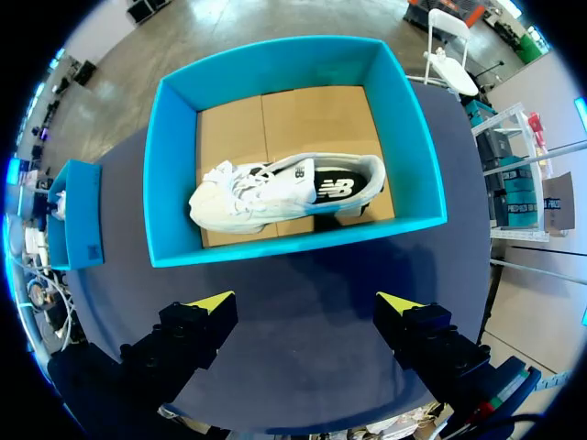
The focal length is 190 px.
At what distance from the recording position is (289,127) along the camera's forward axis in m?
0.321

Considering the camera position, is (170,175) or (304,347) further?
(304,347)

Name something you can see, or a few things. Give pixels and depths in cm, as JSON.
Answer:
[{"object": "white shoe", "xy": [284, 192], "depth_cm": 21.3}]

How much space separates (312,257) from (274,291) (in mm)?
91

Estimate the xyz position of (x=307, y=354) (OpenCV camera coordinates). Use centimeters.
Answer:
(0.3, 26.2, 33.0)

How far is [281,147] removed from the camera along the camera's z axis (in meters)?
0.322

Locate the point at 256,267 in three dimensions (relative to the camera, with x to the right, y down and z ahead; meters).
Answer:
(-0.088, 0.073, 0.326)

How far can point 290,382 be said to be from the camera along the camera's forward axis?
0.331 m

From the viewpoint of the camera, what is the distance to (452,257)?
332mm

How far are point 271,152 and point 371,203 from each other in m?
0.200

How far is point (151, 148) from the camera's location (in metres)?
0.187

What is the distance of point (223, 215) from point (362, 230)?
183 millimetres

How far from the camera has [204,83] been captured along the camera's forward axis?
0.776 ft

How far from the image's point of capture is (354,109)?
1.054 ft

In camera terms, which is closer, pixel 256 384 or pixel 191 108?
pixel 191 108

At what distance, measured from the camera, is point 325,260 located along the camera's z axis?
0.328 meters

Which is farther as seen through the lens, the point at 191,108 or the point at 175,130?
the point at 191,108

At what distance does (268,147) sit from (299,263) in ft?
0.699
